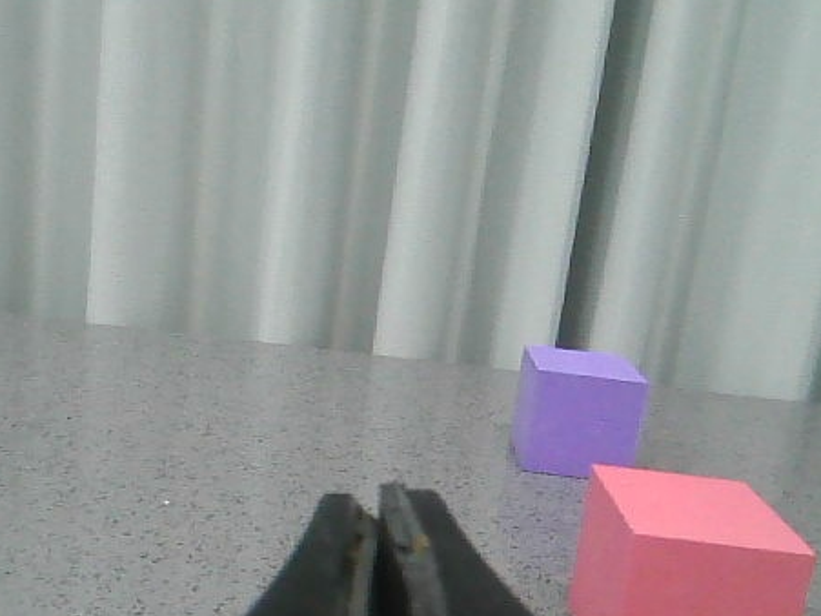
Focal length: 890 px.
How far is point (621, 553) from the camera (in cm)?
30.3
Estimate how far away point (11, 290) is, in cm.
73.9
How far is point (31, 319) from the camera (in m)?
0.708
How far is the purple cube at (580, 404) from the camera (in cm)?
53.5
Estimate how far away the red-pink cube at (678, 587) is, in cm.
31.2
